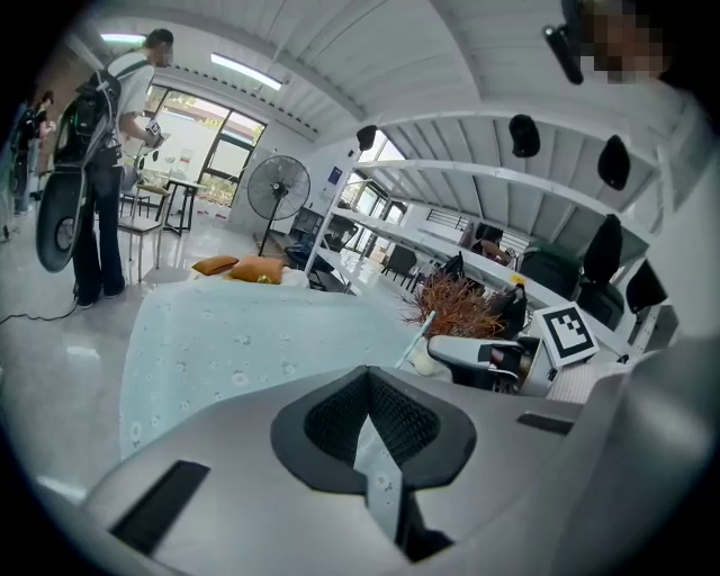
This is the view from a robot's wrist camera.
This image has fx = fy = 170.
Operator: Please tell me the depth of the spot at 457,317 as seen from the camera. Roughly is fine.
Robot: about 0.3 metres
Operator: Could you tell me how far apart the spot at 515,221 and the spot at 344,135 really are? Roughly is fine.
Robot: about 3.4 metres
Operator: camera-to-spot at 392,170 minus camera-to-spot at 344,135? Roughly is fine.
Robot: about -1.6 metres
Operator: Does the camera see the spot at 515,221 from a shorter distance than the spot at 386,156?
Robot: yep
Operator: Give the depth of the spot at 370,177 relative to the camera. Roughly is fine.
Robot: about 1.4 metres
